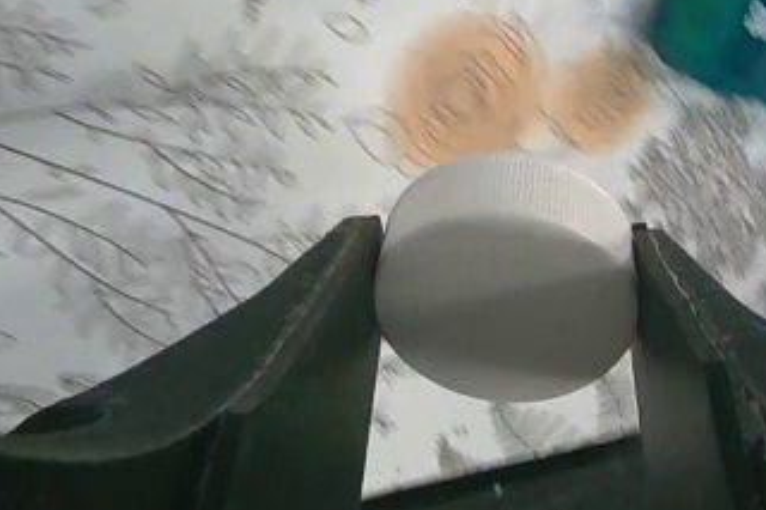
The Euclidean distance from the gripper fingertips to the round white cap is 2 cm.
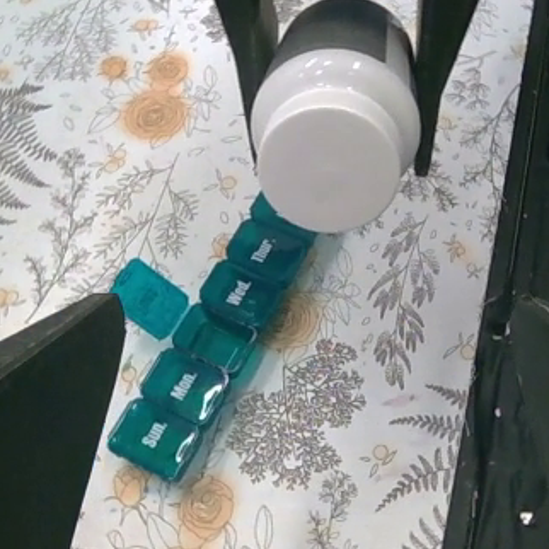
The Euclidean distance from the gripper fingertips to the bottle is 5 cm.
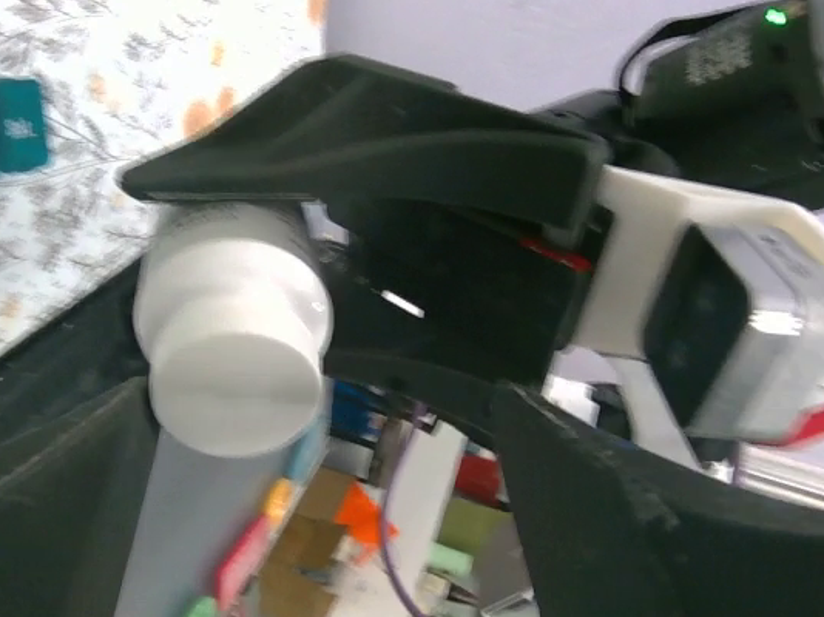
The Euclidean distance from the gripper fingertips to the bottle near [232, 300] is 3 cm.
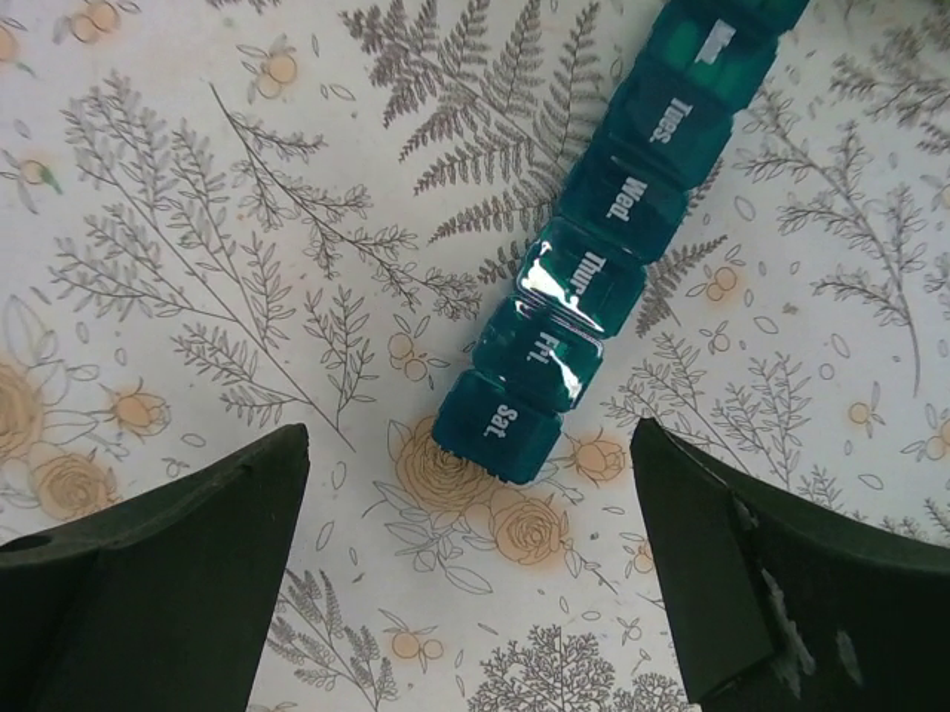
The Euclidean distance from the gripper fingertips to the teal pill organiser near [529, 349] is 5 cm.
